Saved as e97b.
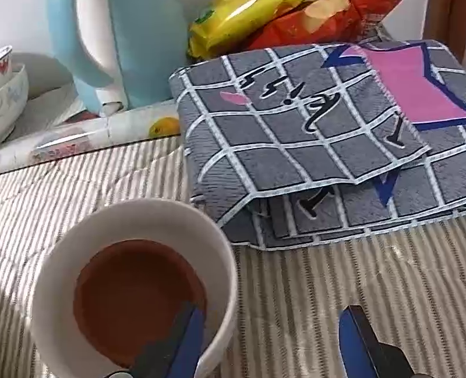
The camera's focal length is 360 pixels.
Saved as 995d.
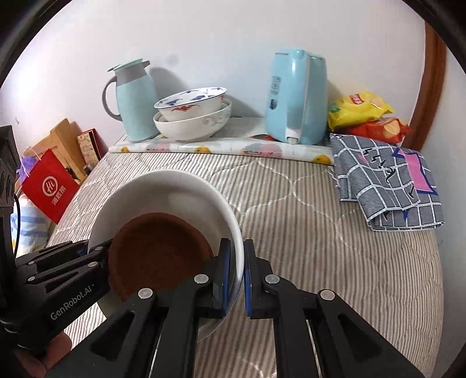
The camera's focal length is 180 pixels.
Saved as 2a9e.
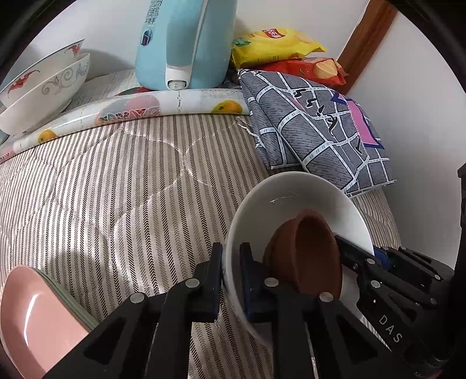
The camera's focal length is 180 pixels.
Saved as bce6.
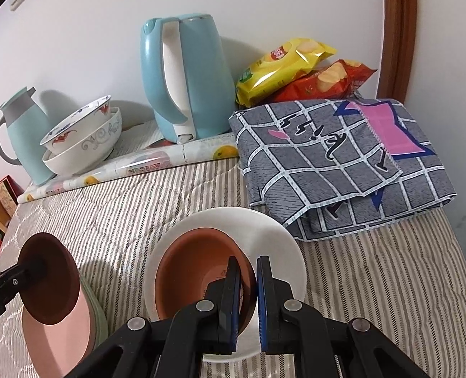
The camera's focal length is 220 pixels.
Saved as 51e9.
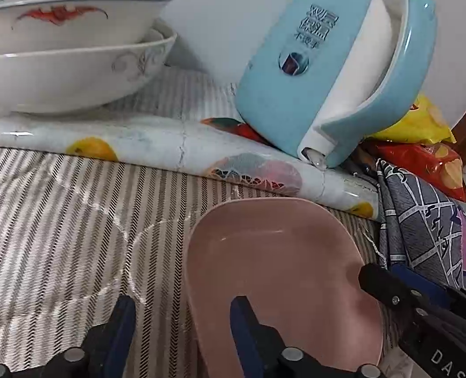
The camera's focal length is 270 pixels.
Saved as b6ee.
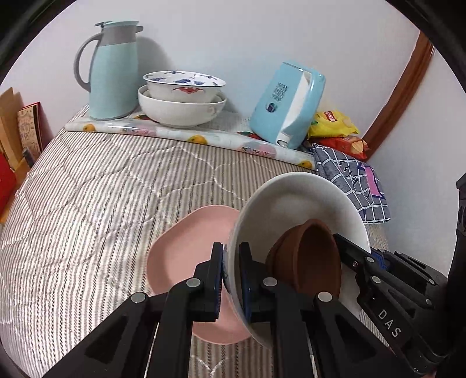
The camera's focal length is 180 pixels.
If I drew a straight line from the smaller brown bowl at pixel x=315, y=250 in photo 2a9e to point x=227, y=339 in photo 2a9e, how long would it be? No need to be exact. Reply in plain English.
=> Around 10 centimetres.
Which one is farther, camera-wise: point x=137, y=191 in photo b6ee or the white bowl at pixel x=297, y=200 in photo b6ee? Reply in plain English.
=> Point x=137, y=191 in photo b6ee is more distant.
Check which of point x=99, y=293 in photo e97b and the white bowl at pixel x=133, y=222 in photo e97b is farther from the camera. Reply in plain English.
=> The white bowl at pixel x=133, y=222 in photo e97b is deeper.
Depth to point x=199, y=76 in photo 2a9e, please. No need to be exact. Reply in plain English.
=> 19 centimetres.
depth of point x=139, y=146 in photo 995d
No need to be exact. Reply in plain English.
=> Maybe 40 centimetres.
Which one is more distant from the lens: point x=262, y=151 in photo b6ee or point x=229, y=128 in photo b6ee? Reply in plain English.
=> That's point x=229, y=128 in photo b6ee.
